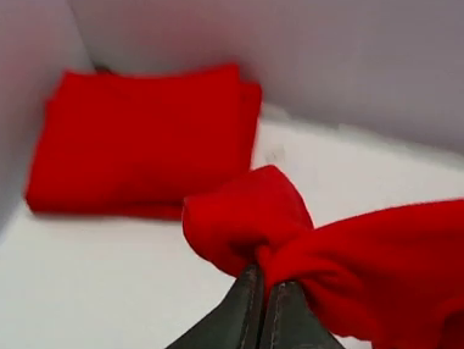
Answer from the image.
Not the length, the width: how wide is the cloth at x=129, y=144, in centimetres? Roughly is fine.
25 centimetres
